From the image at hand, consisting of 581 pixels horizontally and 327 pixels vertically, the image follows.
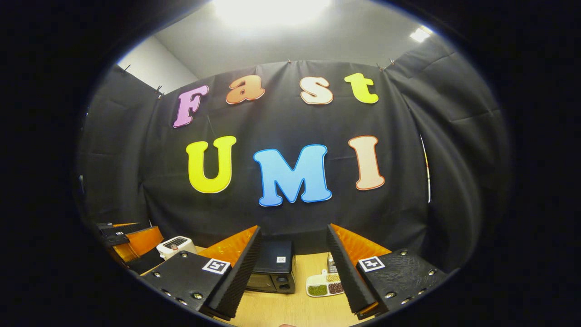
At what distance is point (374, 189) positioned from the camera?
0.66 meters

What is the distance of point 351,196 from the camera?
0.66 meters

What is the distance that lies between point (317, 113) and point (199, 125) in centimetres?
69.3

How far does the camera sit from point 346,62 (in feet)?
2.51

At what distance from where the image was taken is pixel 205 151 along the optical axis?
699 millimetres

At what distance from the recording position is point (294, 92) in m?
0.74

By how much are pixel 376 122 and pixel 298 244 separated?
0.86 metres

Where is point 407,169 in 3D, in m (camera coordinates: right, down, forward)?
(0.665, 0.018, 0.633)

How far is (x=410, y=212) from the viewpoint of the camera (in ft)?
1.97

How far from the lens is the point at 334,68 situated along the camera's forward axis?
2.510ft

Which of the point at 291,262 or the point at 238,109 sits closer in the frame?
the point at 291,262

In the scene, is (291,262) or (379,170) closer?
(291,262)

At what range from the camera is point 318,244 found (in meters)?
0.64

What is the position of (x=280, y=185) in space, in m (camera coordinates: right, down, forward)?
(-0.050, 0.096, 0.671)

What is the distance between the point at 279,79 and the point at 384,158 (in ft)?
2.69

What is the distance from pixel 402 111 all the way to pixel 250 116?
93.7cm

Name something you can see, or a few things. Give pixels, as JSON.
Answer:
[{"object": "food tray", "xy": [324, 287]}]

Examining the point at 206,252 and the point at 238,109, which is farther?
the point at 238,109
